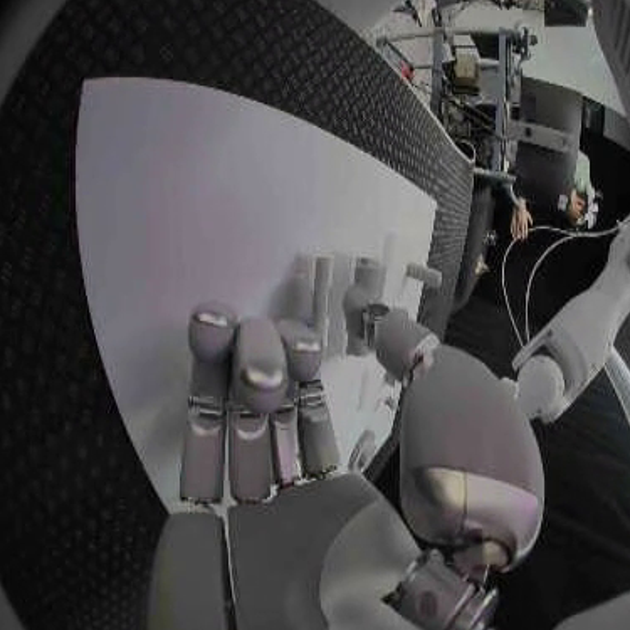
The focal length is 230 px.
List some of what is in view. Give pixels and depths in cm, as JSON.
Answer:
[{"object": "board", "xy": [197, 195], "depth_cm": 9.4}]

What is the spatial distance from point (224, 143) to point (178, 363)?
8.9cm

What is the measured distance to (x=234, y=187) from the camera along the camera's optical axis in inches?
4.16

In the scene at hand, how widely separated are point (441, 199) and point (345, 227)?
263 mm

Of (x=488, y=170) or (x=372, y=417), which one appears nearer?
(x=372, y=417)

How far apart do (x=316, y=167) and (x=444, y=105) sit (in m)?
1.258

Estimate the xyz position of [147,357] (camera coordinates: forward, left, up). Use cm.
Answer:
(9.1, 8.0, -1.4)

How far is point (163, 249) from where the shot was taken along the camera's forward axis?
0.291ft

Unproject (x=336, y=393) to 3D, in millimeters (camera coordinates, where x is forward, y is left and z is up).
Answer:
(223, -22, -64)

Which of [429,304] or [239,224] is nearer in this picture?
[239,224]

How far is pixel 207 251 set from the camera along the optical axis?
10.4cm

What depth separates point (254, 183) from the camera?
4.43 inches

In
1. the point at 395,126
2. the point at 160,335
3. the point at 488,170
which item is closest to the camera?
the point at 160,335

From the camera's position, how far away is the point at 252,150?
0.107 metres

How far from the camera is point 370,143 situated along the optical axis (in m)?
0.169

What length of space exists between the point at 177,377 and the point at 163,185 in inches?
2.88

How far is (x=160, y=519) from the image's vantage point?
10.5 centimetres

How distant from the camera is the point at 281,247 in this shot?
5.32 inches
